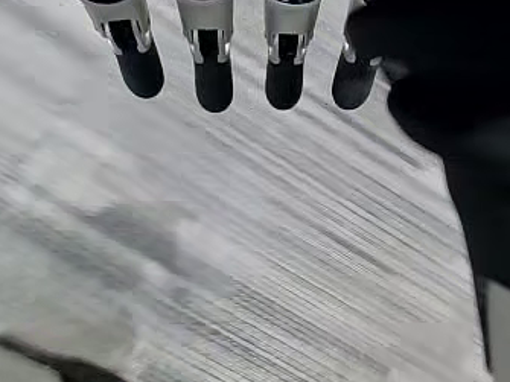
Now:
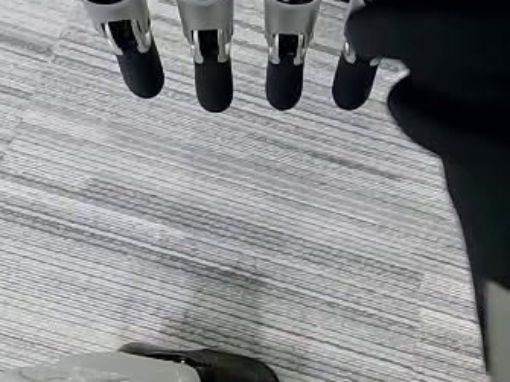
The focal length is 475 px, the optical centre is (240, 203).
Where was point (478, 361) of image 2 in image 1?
out of view
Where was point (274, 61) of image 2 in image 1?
on the gripper
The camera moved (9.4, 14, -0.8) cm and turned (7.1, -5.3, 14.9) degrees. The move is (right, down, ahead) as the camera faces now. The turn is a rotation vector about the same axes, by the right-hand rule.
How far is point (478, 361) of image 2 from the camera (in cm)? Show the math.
Match in image 1: out of view, so can't triangulate
Depth by eye ≈ 55.8 cm
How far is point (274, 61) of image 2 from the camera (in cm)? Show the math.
Match in image 1: it moves with the camera, so can't triangulate
Depth by eye ≈ 18.2 cm
